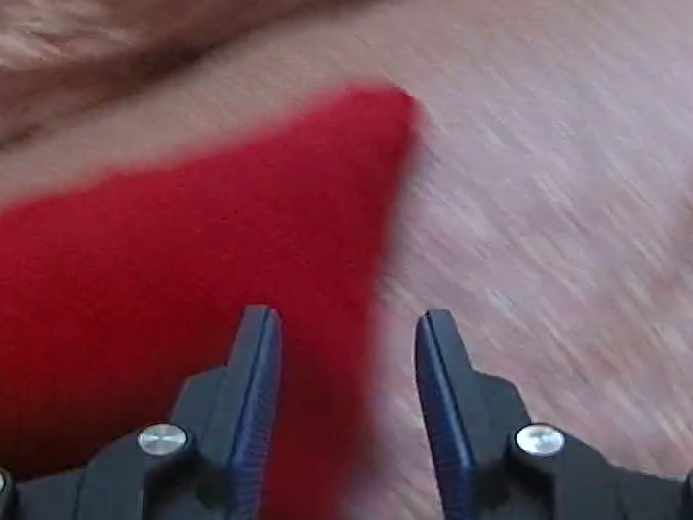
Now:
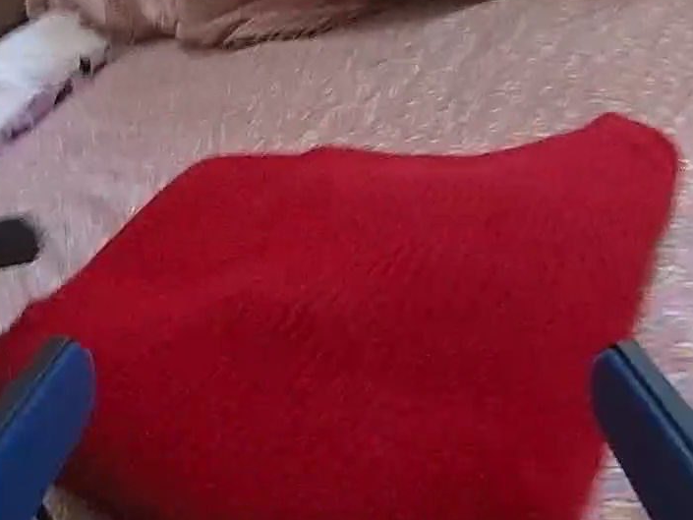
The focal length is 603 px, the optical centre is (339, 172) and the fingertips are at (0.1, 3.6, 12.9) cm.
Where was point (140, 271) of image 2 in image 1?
out of view
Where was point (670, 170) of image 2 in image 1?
[406, 108]
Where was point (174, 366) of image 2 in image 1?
out of view
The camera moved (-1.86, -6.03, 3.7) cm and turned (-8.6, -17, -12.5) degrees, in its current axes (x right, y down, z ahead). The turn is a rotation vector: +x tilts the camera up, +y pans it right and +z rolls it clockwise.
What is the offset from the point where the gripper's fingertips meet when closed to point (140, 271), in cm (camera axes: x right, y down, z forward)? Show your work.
Match in image 1: out of view, so can't triangulate
Depth ~ 24.3 cm
Right of the camera ~ -8.5 cm
Down from the camera ~ 4.2 cm
From the fingertips = (right, down, depth) - fingertips = (-8.5, 4.2, 24.3) - (0.1, 3.6, 12.9) = (-8.6, 0.6, 11.4) cm
Between the fingers? no
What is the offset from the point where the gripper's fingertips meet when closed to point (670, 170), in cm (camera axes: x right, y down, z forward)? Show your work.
Match in image 1: (406, 108)
Lens distortion: noticeable, but triangulation still works here
Corrected for the turn = (406, 108) rotated by (8.6, 17, 12.5) degrees = (628, 44)
Shift in y = 44 - 170 = -126 px
Pixels from centre = 44 - 172 = -128 px
Depth = (focal length * move down - pixels from centre * move ahead) / shift = (603 * (-6.03) - (-128) * 3.7) / (-126) = (-3636.09 - (-473.6)) / (-126) = -3162.49 / (-126) = 25.1 cm
Right of the camera ~ 15.4 cm
Down from the camera ~ -0.1 cm
From the fingertips = (right, down, depth) - fingertips = (15.4, -0.1, 25.1) - (0.1, 3.6, 12.9) = (15.3, -3.7, 12.2) cm
Between the fingers? no
